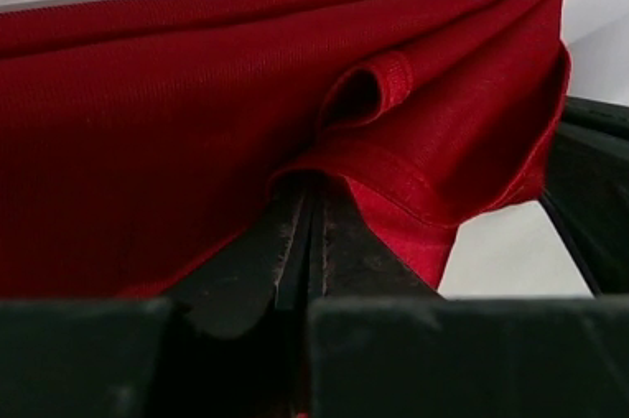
Sideways adjustment for the cloth seen at 68,152? Say it as you would aloud. Left by four centimetres
